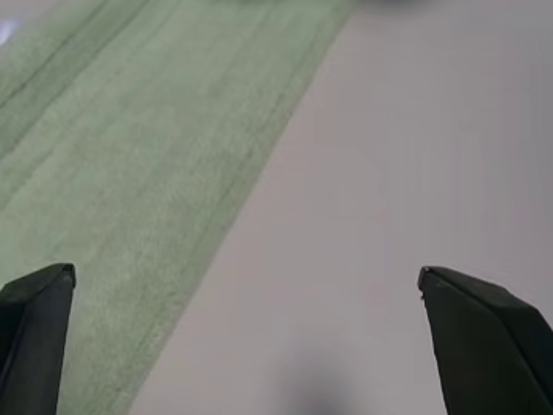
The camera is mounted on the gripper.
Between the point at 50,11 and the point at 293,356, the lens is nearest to the point at 293,356.
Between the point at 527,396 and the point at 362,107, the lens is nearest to the point at 527,396.
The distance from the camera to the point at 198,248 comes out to 198 mm.
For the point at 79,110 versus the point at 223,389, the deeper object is the point at 79,110.
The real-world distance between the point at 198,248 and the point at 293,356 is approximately 45 mm.
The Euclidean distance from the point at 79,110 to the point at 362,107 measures 116 mm.
